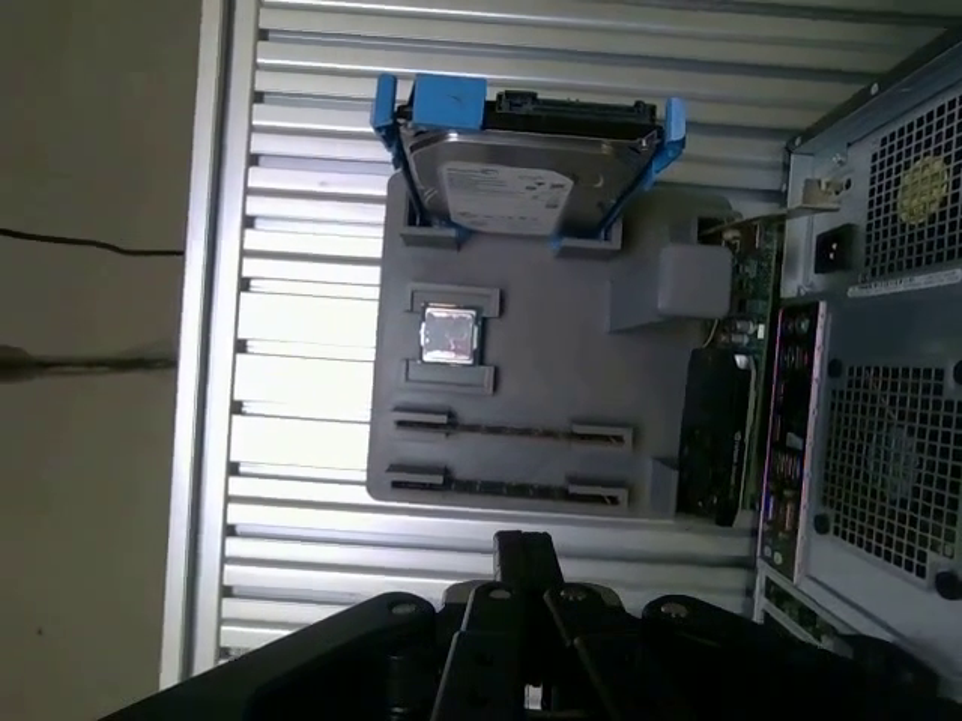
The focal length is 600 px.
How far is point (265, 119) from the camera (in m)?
0.375
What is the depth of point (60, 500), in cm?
117.4
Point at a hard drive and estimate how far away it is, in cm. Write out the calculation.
Pixel: (516, 164)
Opposite edges: (387, 146), (656, 175)
Size in the image = sqrt((656 - 387)^2 + (175 - 146)^2) = 271 px
True size ≈ 11.1 cm
Depth = focal length * true size / size in the image = 600 * 11.1 / 271 = 24.6 cm
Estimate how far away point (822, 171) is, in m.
0.353
